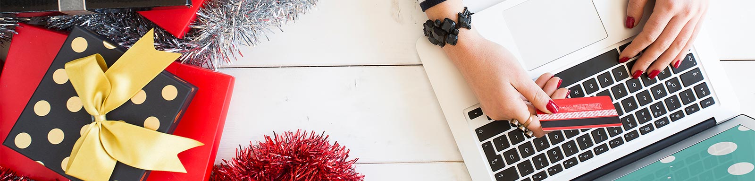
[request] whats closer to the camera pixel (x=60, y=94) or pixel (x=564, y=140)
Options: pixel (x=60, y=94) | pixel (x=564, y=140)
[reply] pixel (x=60, y=94)
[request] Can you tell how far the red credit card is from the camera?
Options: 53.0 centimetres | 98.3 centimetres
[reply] 53.0 centimetres
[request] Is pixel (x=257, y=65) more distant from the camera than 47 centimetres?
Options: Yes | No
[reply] Yes
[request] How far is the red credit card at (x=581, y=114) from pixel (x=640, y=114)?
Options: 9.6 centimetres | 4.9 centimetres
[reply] 9.6 centimetres
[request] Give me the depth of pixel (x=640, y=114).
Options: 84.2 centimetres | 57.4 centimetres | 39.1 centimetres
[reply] 57.4 centimetres
